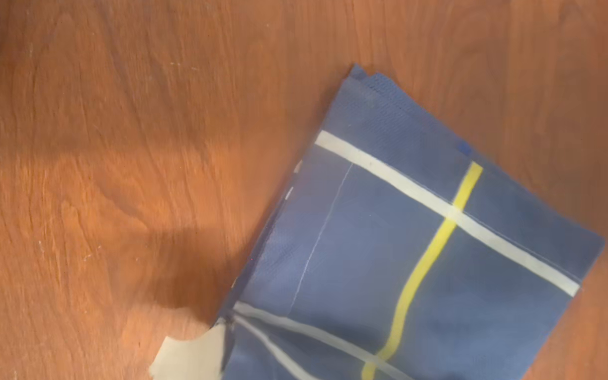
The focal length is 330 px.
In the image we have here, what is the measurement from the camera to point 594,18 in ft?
0.84

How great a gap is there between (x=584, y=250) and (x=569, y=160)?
60 mm

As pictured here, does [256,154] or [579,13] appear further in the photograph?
[579,13]

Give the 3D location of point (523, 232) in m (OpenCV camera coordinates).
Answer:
(0.142, 0.028, 0.253)

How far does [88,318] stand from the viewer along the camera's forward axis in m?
0.18

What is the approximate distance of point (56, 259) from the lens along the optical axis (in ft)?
0.57

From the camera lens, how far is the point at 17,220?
0.17m

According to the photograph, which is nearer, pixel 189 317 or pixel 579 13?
pixel 189 317

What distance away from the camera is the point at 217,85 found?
0.629 feet

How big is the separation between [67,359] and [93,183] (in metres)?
0.11

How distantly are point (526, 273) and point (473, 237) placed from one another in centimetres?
4.7

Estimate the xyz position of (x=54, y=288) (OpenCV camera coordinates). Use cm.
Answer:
(-15.0, 5.5, 17.4)

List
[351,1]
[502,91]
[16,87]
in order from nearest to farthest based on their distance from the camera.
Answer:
[16,87] → [351,1] → [502,91]

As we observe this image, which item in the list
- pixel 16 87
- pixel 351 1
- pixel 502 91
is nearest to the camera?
pixel 16 87

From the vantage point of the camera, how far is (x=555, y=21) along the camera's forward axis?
0.25m

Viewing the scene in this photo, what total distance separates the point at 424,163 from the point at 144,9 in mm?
188

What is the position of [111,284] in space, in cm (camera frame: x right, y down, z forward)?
(-11.8, 5.4, 18.4)

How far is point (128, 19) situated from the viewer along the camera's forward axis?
17.5 cm

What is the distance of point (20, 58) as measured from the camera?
0.16 meters

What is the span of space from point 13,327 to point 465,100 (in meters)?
0.31

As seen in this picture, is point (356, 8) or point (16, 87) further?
point (356, 8)

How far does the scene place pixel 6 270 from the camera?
0.17 meters

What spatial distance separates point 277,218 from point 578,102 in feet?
0.69
